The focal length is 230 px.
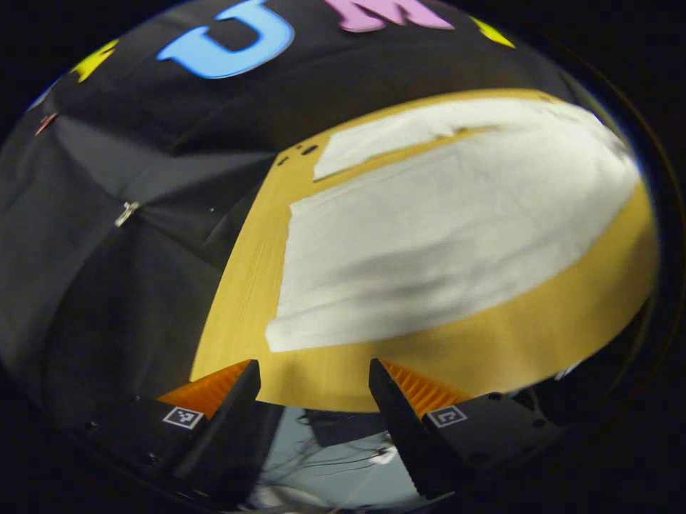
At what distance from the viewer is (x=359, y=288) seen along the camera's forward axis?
0.746 ft

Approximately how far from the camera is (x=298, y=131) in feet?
2.053

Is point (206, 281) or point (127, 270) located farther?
point (206, 281)

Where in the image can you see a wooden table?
[464,358]

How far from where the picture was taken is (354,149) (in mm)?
450

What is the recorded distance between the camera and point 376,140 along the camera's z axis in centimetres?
42.9

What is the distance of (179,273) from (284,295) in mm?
543

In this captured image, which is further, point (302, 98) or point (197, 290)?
point (197, 290)

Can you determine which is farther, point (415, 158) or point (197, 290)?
point (197, 290)

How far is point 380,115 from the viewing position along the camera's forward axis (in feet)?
1.769

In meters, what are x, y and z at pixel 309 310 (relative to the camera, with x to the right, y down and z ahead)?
(-0.035, 0.065, 0.236)

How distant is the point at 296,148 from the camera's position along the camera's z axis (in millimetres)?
660

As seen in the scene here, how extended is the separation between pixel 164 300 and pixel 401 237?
0.679 meters

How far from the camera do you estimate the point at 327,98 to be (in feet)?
1.675

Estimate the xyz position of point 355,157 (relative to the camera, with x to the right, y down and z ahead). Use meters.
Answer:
(0.031, -0.229, 0.424)

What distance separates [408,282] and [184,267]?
693mm

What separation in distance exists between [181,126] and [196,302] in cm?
65.3

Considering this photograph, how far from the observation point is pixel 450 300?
0.586ft
